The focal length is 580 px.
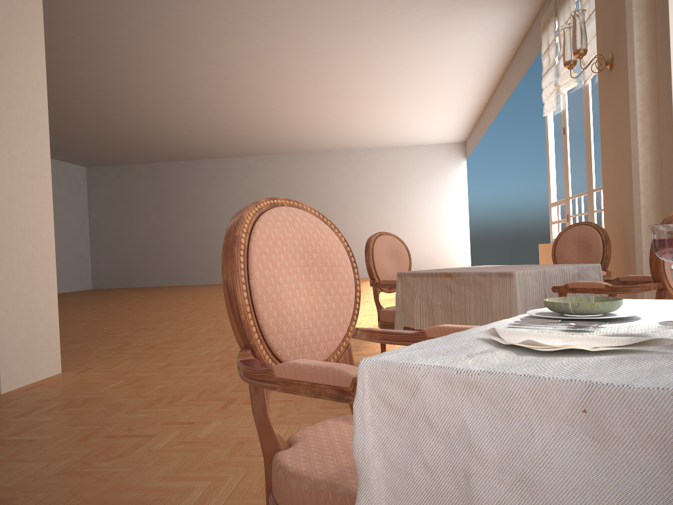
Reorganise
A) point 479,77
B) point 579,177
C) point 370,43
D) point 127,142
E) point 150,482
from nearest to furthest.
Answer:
point 150,482, point 579,177, point 370,43, point 479,77, point 127,142

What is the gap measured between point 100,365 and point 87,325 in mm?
3403

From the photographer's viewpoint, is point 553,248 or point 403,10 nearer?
point 553,248

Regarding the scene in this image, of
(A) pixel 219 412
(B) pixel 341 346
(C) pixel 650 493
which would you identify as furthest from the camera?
(A) pixel 219 412

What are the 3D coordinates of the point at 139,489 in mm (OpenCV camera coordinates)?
(-695, 809, 2051)

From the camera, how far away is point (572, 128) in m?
6.42

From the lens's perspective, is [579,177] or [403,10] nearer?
[579,177]

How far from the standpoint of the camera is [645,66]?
346 cm

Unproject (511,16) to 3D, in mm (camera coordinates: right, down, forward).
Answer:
(2456, -3404, 8173)

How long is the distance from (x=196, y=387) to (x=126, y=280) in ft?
54.1

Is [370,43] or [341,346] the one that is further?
[370,43]

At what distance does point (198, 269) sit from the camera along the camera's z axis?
18.7m

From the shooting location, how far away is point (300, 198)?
18304 mm

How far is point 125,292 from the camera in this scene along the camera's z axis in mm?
16136

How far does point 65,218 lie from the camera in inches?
702

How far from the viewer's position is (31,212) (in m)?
4.10

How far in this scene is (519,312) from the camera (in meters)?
2.65

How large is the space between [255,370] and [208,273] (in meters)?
18.1

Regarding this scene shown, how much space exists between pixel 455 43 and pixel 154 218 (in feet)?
41.5

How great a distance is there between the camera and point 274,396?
3317 millimetres

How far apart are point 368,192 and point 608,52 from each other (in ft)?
46.9

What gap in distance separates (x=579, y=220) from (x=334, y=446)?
588 cm

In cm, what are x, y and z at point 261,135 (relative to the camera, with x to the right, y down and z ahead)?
(-198, -327, 1532)
